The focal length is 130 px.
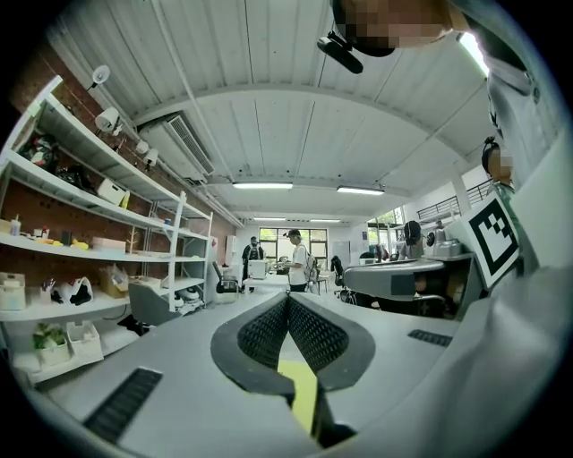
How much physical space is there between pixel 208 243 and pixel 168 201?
1229 millimetres

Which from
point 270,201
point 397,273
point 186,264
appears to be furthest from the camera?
point 270,201

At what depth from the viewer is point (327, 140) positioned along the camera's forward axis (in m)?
2.031

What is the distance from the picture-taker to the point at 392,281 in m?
0.113

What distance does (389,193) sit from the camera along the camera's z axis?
332.5 centimetres

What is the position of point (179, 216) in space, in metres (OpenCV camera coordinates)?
(-1.612, -0.167, 1.733)

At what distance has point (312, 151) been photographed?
2.317 meters

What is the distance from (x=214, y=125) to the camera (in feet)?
5.417

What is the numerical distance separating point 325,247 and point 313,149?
174.49 inches

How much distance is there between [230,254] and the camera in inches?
216.30

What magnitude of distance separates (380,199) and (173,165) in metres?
5.686

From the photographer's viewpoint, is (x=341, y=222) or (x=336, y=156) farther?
(x=341, y=222)

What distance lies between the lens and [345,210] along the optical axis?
17.137ft

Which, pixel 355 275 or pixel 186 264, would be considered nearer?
pixel 355 275

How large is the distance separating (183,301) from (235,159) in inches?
112.21

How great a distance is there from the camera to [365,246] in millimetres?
6022

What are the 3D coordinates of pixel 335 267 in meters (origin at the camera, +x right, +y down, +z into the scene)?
(1.487, 1.195, 3.915)

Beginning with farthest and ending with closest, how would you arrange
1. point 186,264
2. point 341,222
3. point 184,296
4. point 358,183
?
point 341,222 → point 358,183 → point 186,264 → point 184,296

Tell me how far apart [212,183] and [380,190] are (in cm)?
413.9

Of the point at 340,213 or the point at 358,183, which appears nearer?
the point at 358,183

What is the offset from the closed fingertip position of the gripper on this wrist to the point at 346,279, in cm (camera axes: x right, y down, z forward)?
(6.6, 1.1, 4.4)

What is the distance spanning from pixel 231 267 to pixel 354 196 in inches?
188.58

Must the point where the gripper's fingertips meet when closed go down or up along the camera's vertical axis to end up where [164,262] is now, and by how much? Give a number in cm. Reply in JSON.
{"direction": "down", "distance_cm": 61.4}

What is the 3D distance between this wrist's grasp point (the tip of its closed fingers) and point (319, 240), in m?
5.996

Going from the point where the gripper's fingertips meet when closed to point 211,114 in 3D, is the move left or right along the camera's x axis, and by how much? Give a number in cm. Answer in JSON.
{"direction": "left", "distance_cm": 107.4}

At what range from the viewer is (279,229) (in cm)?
594.5

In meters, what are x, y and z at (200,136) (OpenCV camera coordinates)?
(-1.446, -1.555, 1.812)
